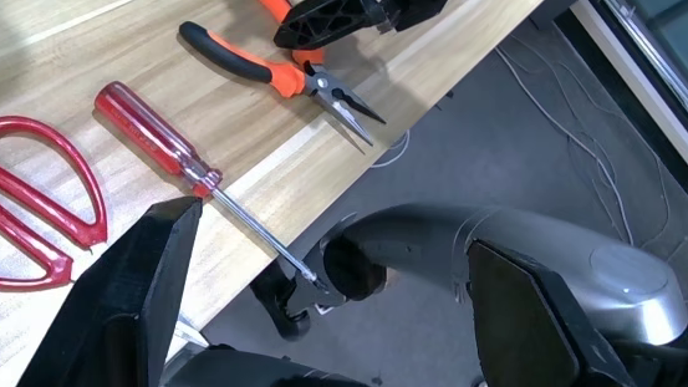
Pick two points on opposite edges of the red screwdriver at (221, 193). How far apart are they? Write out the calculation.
True size ~ 17.1 cm
Edges: (102, 89), (320, 281)
Size in the image = sqrt((320 - 102)**2 + (281 - 89)**2) = 290 px
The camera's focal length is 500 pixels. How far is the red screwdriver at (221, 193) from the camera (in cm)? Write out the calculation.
Depth = focal length * true size / size in the image = 500 * 17.1 / 290 = 29.5 cm
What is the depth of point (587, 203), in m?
1.53
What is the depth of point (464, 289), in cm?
49.1
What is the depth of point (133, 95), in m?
0.29
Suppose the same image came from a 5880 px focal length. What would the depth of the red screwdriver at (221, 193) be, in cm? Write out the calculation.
Depth = focal length * true size / size in the image = 5880 * 17.1 / 290 = 346.7 cm
